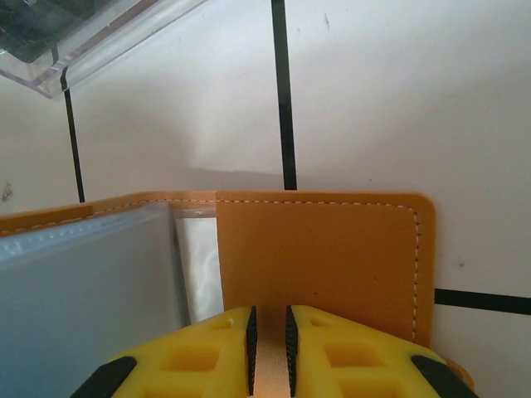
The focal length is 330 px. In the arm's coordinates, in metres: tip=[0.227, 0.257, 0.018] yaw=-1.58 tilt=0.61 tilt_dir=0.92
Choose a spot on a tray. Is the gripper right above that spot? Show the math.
Tray: pixel (50, 50)
Spot straight below the gripper: (281, 315)
Offset right in the image ≈ -0.099 m
Offset up in the image ≈ 0.093 m
Image right, in the arm's axes = (cos(yaw), sin(yaw)) = (cos(-1.58), sin(-1.58)) = (-0.009, -1.000)
Image up, in the arm's axes = (-sin(yaw), cos(yaw)) = (1.000, -0.009)
Move = offset right × image right + offset up × image up = -0.099 × (-0.009, -1.000) + 0.093 × (1.000, -0.009) = (0.094, 0.098) m
Target = tip + move = (0.227, 0.257) + (0.094, 0.098) = (0.321, 0.355) m
Distance to move = √(0.094² + 0.098²) = 0.136 m
Lined up (within 0.02 m)? 0.136 ≥ 0.02, so no
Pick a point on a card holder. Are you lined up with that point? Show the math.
Card holder: pixel (323, 257)
Spot straight below the gripper: (281, 315)
Offset right in the image ≈ 0.013 m
Offset up in the image ≈ 0.020 m
Image right, in the arm's axes = (cos(yaw), sin(yaw)) = (cos(-1.58), sin(-1.58)) = (-0.009, -1.000)
Image up, in the arm's axes = (-sin(yaw), cos(yaw)) = (1.000, -0.009)
Move = offset right × image right + offset up × image up = 0.013 × (-0.009, -1.000) + 0.020 × (1.000, -0.009) = (0.020, -0.013) m
Target = tip + move = (0.227, 0.257) + (0.020, -0.013) = (0.247, 0.244) m
Distance to move = √(0.020² + (-0.013)²) = 0.024 m
Lined up (within 0.02 m)? 0.024 ≥ 0.02, so no
